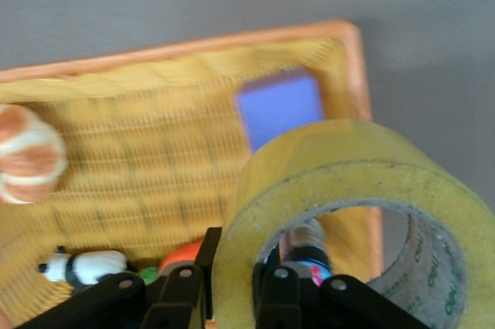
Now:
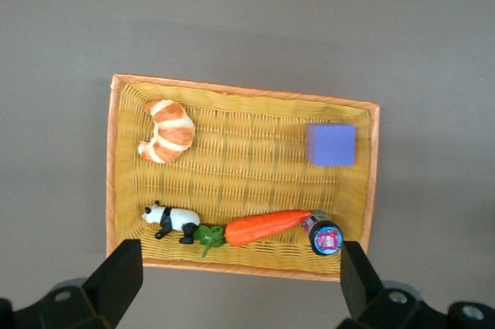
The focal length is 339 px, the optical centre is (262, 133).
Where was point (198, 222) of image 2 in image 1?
[120, 267]
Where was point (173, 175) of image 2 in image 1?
[70, 207]
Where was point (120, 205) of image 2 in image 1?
out of view
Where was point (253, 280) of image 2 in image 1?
hidden
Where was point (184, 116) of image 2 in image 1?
[30, 126]
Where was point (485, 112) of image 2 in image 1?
out of view
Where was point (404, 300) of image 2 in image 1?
on the gripper
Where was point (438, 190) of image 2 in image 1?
out of view
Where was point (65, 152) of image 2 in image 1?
out of view
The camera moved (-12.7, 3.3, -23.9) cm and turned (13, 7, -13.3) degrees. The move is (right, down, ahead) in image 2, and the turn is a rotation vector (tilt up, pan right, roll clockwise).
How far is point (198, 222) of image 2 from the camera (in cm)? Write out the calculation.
Match in image 1: (120, 267)
Lens distortion: small
Without the rotation = (120, 267) rotated by (-13, -7, 13.3) degrees = (4, 329)
Shift in x = 4 − 198 = -194 px
Pixels from centre = 4 − 262 = -258 px
Depth = (focal length × move right − pixels from centre × move ahead) ÷ shift = (339 × (-12.7) − (-258) × (-23.9)) ÷ (-194) = (-4305.3 − 6166.2) ÷ (-194) = -10471.5 ÷ (-194) = 54.0 cm
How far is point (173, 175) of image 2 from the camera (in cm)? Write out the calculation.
Match in image 1: (70, 207)
Lens distortion: small
Without the rotation = (70, 207) rotated by (-13, -7, 13.3) degrees = (-29, 243)
Shift in x = -29 − 173 = -202 px
Pixels from centre = -29 − 262 = -291 px
Depth = (focal length × move right − pixels from centre × move ahead) ÷ shift = (339 × (-12.7) − (-291) × (-23.9)) ÷ (-202) = (-4305.3 − 6954.9) ÷ (-202) = -11260.2 ÷ (-202) = 55.7 cm
